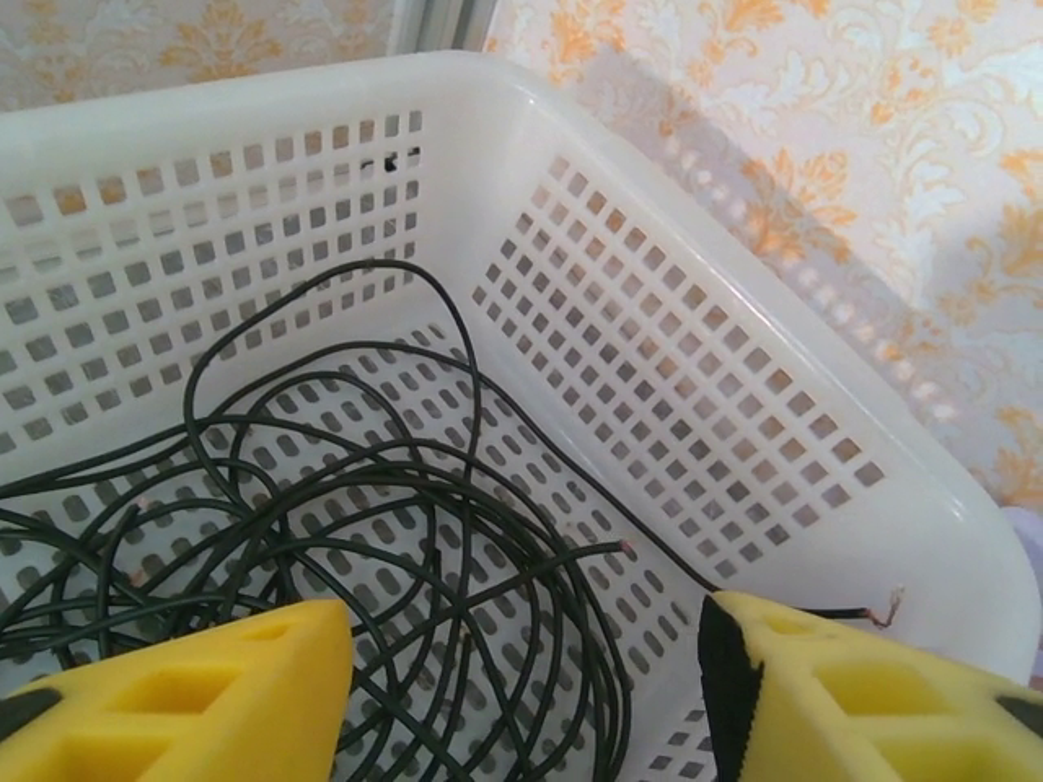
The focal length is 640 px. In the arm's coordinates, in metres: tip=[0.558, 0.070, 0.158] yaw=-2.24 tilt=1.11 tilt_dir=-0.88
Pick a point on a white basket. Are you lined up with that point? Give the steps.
White basket: pixel (160, 215)
Going straight down, the gripper lands at: (374, 733)
Error right in the image ≈ -0.089 m
Error up in the image ≈ 0.125 m
Image right, in the arm's axes = (cos(yaw), sin(yaw)) = (cos(-2.24), sin(-2.24)) = (-0.620, -0.784)
Image up, in the arm's axes = (-sin(yaw), cos(yaw)) = (0.784, -0.620)
Move = error right × image right + error up × image up = -0.089 × (-0.620, -0.784) + 0.125 × (0.784, -0.620) = (0.153, -0.008) m
New position = tip + move = (0.558, 0.070) + (0.153, -0.008) = (0.711, 0.062) m
Length of the move = √(0.153² + (-0.008)²) = 0.153 m
Lined up (within 0.02 m)? 0.153 ≥ 0.02, so no
